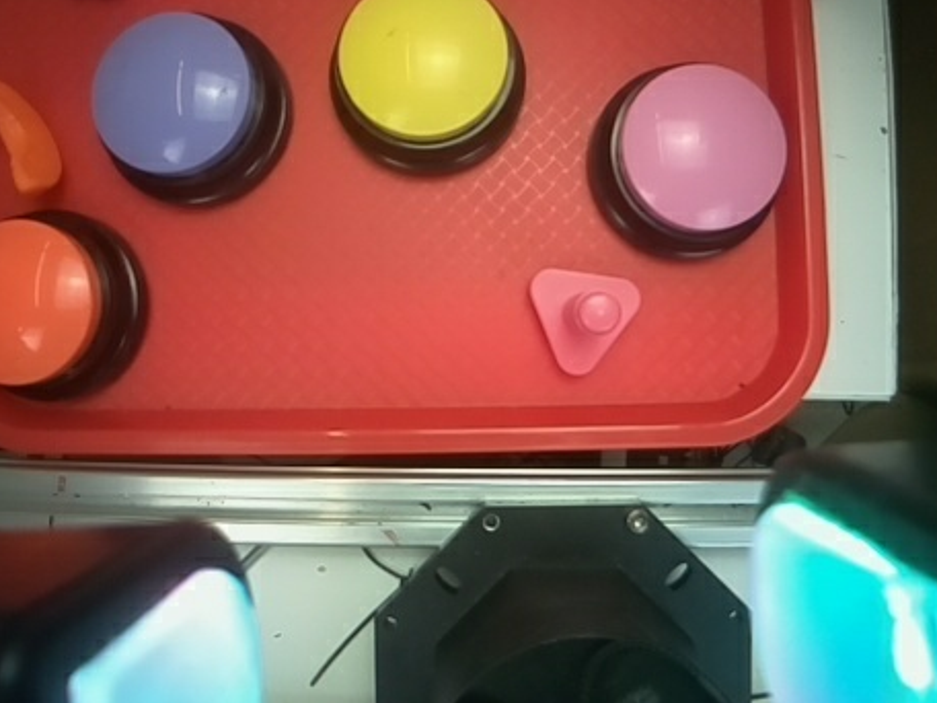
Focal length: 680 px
Query: how wide would u say the purple button is
(in centimetres) Just the number.
Result: 6.8
Query: Give the depth of the purple button relative to the camera. (in centimetres) Just the number.
Result: 26.4
